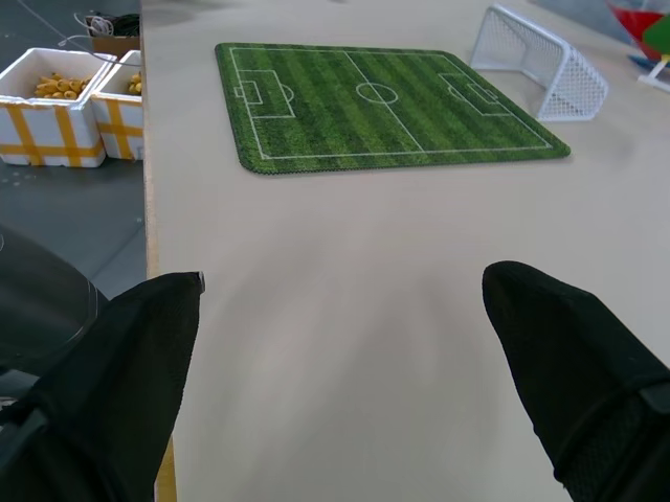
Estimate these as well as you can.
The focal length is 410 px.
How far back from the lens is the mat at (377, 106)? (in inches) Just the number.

11.6

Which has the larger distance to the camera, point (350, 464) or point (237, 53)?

point (237, 53)

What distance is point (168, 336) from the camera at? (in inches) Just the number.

3.2

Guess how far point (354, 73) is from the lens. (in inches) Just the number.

13.2

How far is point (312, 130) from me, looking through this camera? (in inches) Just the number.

10.2

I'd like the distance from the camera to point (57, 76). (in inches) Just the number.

49.9

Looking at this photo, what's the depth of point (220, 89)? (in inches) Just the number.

11.3

